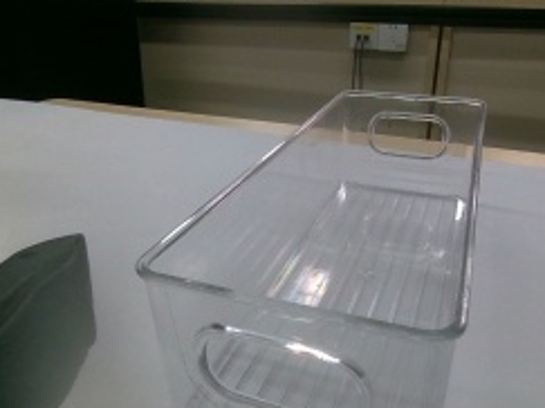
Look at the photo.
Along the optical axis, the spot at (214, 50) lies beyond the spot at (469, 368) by 1471 millimetres.
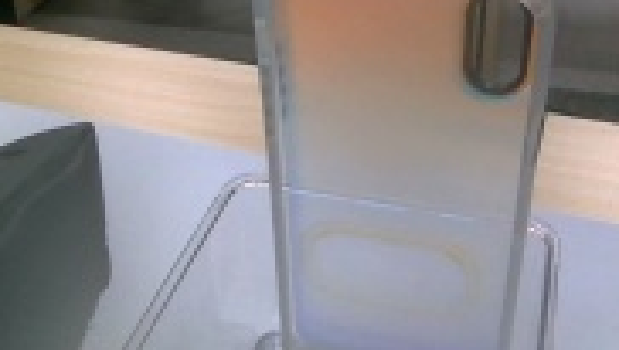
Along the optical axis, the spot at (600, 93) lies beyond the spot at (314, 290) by 1322 millimetres.
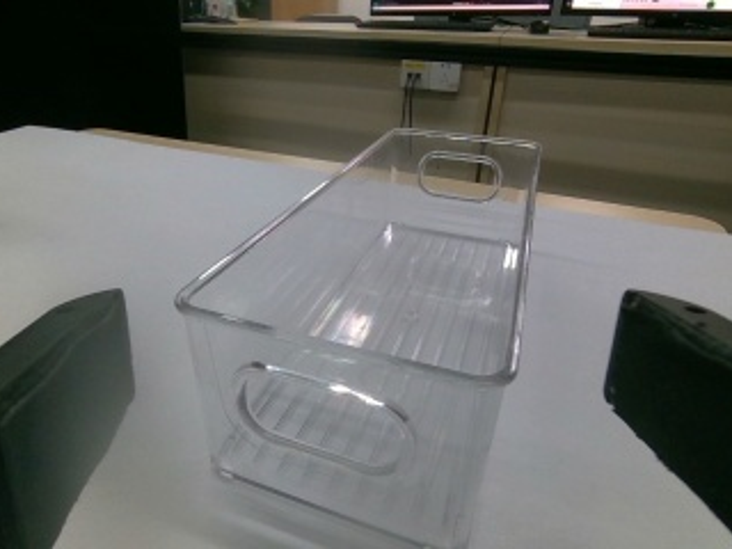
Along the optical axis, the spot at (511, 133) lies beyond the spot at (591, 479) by 1284 millimetres.
